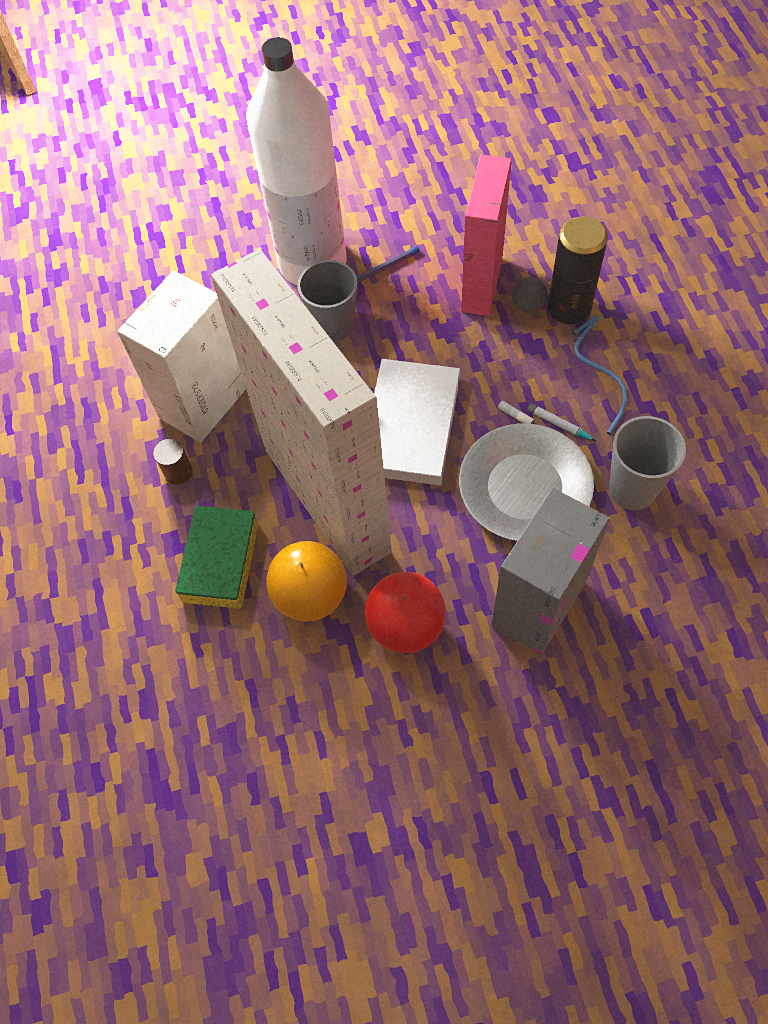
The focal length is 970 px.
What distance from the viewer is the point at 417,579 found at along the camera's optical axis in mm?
961

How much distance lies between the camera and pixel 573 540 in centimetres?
87.3

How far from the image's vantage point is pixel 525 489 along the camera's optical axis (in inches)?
42.16

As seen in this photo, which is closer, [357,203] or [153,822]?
[153,822]

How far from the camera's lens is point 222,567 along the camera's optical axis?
1.02 metres

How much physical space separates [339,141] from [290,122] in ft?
1.14

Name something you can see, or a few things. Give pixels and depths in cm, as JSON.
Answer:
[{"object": "box", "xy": [547, 569], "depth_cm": 86.2}, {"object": "cylinder", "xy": [173, 461], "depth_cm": 105.8}]

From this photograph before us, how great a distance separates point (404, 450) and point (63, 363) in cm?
44.1

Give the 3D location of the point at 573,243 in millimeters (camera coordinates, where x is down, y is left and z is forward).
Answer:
(-293, -207, 1055)

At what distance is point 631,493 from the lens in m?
1.02

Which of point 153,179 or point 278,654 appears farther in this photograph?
point 153,179

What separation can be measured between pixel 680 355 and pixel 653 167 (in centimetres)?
30.0

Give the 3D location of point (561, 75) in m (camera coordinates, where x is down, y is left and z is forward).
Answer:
(-0.614, -0.250, 1.360)

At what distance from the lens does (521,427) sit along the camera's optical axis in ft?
3.58

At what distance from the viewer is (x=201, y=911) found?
898 mm

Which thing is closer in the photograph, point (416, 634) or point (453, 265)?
point (416, 634)

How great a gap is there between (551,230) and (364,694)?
25.43 inches

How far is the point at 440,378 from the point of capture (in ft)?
3.67
